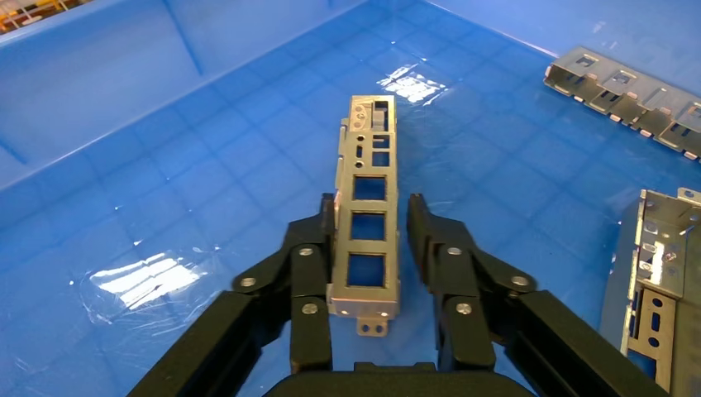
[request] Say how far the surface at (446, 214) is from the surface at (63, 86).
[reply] 250 mm
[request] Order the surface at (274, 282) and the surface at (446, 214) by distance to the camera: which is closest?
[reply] the surface at (274, 282)
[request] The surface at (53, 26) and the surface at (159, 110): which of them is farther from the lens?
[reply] the surface at (159, 110)
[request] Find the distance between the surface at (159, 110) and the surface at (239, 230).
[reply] 135 mm
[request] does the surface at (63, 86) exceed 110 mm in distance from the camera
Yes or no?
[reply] yes
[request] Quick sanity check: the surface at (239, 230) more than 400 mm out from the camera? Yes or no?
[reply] no
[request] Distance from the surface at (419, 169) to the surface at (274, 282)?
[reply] 135 mm
